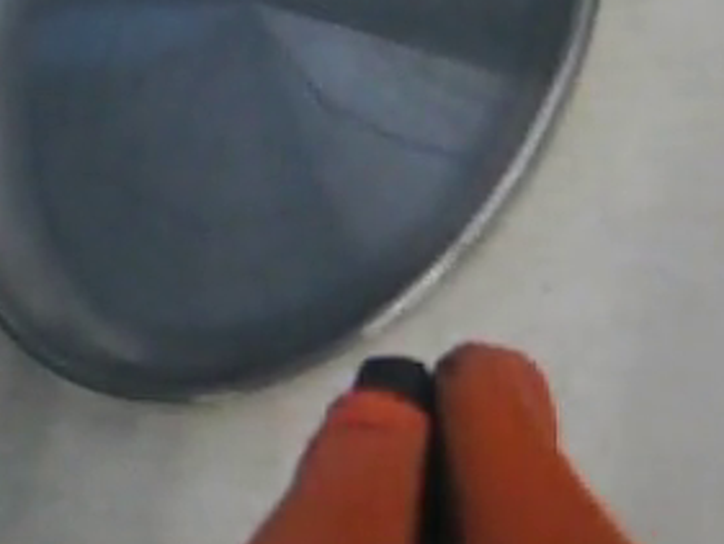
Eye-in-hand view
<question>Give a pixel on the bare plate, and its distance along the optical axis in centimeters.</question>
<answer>(264, 14), 42 cm</answer>
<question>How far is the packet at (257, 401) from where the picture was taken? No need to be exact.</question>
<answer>I don't see any packet in this image.</answer>
